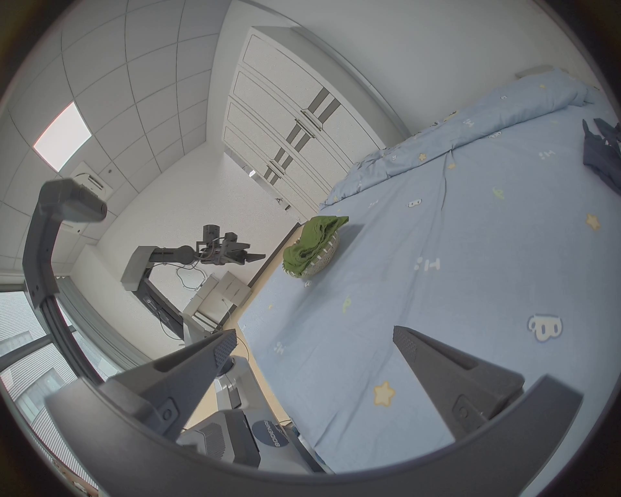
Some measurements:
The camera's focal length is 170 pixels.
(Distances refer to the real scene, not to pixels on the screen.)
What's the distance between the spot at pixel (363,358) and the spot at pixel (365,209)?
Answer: It comes to 56.2cm.
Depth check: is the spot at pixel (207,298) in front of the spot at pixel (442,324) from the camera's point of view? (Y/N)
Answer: N
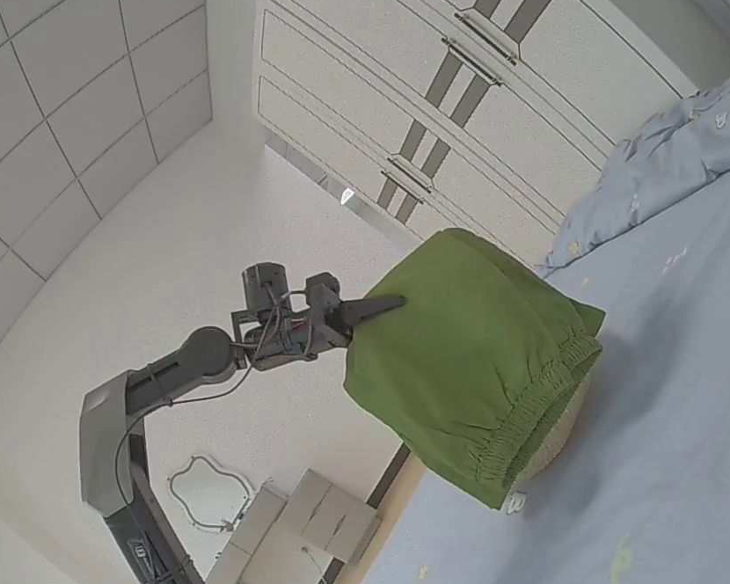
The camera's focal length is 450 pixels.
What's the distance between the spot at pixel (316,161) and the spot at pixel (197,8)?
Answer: It comes to 148.1cm.
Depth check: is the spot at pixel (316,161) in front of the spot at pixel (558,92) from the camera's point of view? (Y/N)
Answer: N
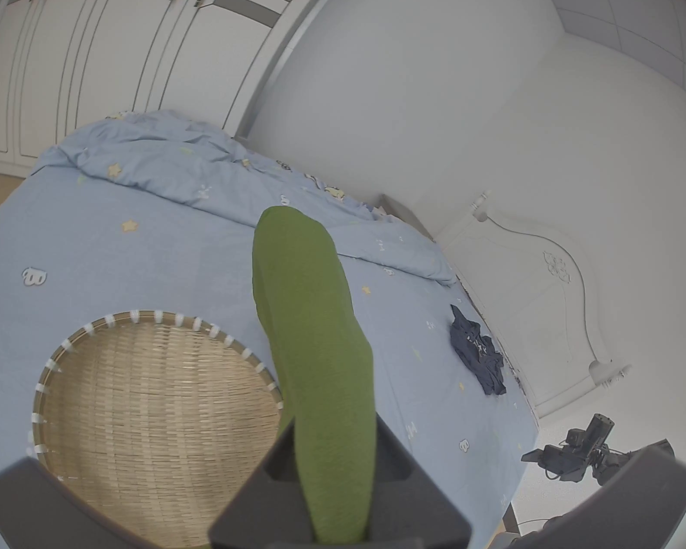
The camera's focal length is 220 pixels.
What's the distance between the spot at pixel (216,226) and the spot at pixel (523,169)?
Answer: It comes to 185.1cm.
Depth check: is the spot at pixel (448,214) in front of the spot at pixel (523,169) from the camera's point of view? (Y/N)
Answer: N
